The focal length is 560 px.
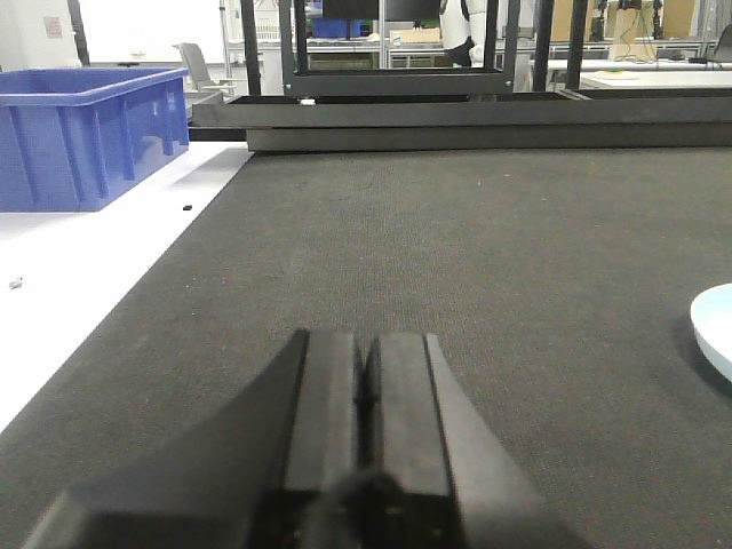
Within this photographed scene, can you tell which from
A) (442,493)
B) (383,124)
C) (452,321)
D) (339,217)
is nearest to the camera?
(442,493)

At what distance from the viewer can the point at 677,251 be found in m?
0.560

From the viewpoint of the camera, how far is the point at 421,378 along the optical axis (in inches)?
3.93

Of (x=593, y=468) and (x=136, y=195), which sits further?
(x=136, y=195)

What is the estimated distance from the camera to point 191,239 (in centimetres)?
63.7

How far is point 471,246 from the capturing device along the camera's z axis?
58.3 cm

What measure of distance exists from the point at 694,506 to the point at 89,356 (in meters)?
0.378

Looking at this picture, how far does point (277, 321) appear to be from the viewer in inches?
17.43

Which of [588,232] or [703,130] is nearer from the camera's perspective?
[588,232]

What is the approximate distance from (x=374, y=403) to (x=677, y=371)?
35.1 centimetres

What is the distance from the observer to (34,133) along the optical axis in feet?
2.550

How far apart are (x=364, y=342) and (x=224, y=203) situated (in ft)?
1.356

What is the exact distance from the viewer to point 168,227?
0.745 metres

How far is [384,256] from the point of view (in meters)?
0.563

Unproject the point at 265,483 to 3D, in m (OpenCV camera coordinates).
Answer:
(-0.010, 0.028, 0.068)

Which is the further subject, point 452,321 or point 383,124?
point 383,124

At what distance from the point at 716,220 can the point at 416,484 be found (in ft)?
2.296

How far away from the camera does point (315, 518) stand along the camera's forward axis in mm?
70

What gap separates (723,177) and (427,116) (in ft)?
1.472

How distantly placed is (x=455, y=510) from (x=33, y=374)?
420mm

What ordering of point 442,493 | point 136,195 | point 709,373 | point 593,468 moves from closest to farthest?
point 442,493 → point 593,468 → point 709,373 → point 136,195

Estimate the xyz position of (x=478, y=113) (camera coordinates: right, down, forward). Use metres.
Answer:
(0.217, -0.233, 0.975)

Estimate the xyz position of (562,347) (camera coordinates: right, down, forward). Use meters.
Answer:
(0.147, 0.068, 0.398)
